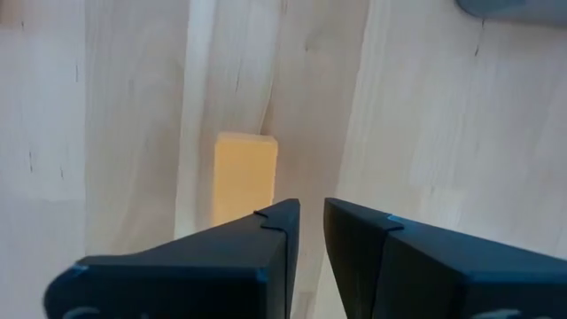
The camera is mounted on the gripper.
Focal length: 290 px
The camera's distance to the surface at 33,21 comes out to 141 mm.
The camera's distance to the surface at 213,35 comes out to 154 mm.
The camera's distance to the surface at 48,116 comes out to 150 mm.
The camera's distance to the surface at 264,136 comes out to 166 mm.
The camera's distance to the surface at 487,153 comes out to 190 mm.
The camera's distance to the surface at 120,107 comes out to 155 mm.
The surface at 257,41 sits 158 mm from the camera.
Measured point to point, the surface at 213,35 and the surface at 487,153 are 188 mm apart.
